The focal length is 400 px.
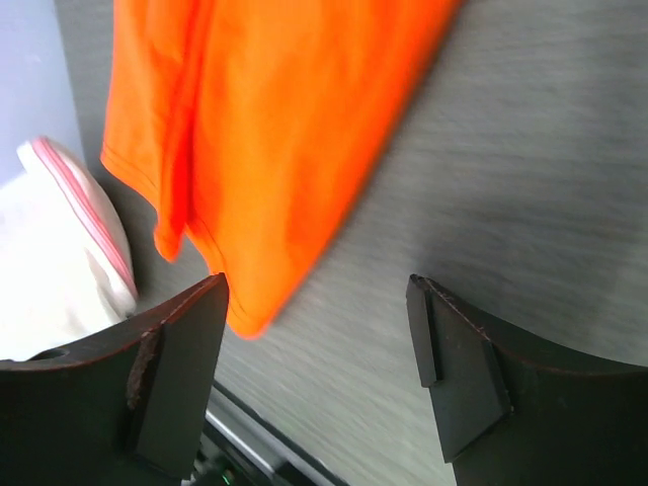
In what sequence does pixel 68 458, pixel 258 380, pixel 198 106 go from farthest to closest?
pixel 258 380 > pixel 198 106 > pixel 68 458

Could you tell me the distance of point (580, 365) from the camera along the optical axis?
0.071m

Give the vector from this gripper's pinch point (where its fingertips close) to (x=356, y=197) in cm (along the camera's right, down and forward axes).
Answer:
(1.5, -3.6, 1.1)

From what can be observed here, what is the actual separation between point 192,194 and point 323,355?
11.5 cm

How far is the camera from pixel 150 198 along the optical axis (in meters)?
0.242

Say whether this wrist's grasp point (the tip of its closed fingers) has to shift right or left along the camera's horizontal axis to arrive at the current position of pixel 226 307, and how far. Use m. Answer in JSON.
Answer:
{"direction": "left", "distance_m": 0.035}

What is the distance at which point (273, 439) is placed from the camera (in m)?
0.255

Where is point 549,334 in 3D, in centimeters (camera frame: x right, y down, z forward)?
(6.9, 2.8, 12.1)

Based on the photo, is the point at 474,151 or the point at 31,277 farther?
the point at 31,277

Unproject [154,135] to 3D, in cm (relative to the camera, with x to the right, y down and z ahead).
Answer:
(-8.7, -5.5, 20.2)

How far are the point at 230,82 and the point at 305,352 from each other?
0.452 feet

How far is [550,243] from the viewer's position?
11.5cm

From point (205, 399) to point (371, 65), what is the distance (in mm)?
122

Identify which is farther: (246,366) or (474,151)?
(246,366)

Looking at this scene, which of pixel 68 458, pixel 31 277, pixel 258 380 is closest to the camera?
pixel 68 458

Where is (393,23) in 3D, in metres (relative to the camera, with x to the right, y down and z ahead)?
(0.021, -0.069, 0.124)

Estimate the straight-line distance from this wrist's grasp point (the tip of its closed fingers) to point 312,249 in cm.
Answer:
2.9

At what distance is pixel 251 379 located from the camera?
255mm

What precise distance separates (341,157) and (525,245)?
0.071 metres

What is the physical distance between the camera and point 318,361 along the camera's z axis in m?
0.203

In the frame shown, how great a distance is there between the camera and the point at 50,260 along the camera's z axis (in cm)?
28.6

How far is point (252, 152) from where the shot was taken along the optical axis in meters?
0.185

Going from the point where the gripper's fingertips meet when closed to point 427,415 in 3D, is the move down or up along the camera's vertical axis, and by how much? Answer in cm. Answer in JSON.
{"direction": "down", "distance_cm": 5.3}

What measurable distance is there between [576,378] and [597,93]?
3.11 inches

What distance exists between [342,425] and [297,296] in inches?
2.78

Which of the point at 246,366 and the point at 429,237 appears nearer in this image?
the point at 429,237

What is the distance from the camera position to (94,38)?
0.295 metres
